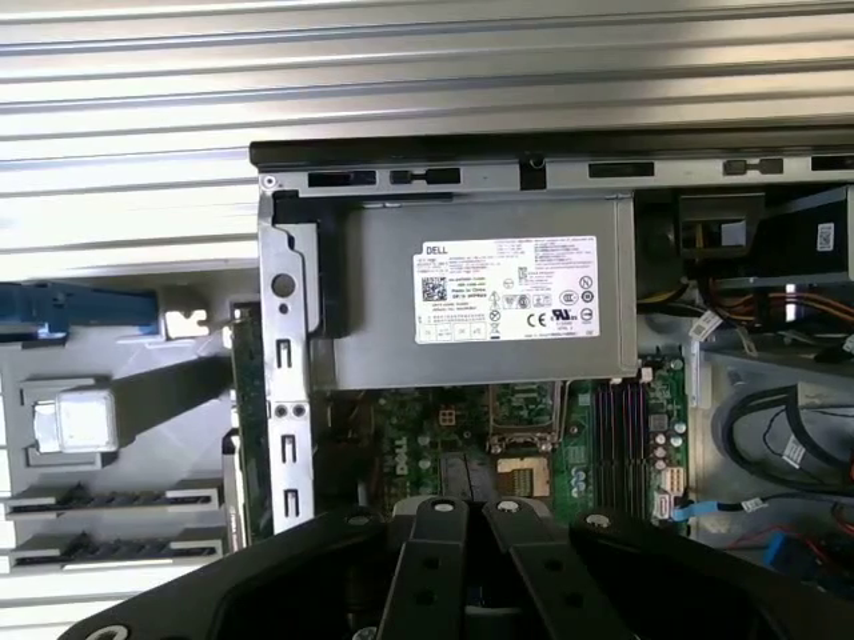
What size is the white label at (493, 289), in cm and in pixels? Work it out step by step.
Actual size ≈ 7.7 cm
Edges: (415, 293), (596, 286)
Size in the image = √((596 − 415)² + (293 − 286)²) = 181 px
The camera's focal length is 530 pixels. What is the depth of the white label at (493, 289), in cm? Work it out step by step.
Distance = focal length × actual size / size in the image = 530 × 7.7 / 181 = 22.5 cm
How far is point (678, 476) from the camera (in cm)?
36.1
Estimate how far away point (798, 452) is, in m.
0.381
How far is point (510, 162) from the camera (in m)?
0.210
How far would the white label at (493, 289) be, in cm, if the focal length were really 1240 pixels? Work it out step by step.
Distance = focal length × actual size / size in the image = 1240 × 7.7 / 181 = 52.8 cm
